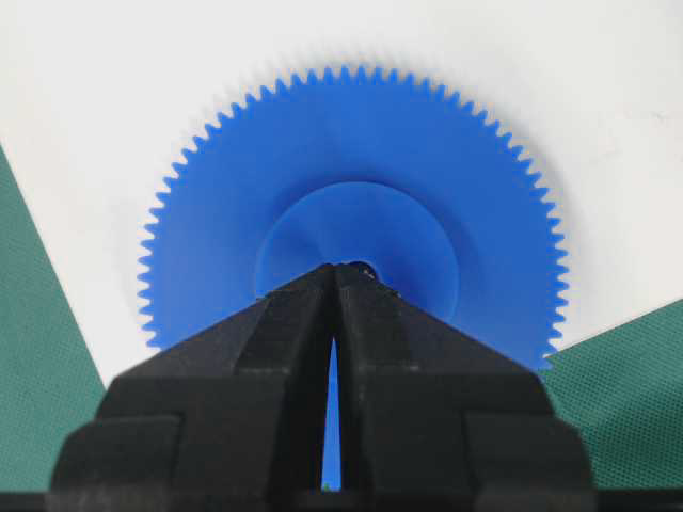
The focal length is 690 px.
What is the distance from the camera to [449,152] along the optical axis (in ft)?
0.625

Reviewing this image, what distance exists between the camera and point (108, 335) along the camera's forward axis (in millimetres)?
206

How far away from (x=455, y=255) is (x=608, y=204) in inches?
1.93

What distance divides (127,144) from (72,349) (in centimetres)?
6.6

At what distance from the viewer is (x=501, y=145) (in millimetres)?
190

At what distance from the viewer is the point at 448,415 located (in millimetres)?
76

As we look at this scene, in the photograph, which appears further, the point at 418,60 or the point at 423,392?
the point at 418,60

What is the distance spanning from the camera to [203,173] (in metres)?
0.193

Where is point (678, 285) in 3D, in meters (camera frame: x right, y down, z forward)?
(0.100, 0.006, 0.202)

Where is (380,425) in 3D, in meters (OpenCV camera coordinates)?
(0.005, 0.017, 0.074)

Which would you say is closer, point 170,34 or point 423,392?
point 423,392

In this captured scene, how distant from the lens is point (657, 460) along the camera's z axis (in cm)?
20.5

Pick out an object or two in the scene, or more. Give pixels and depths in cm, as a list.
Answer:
- small gear (352, 228): 19.1 cm

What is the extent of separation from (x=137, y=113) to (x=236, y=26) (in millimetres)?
39

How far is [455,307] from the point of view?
0.191 metres

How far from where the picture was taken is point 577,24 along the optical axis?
7.95 inches

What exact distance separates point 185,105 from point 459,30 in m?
0.083
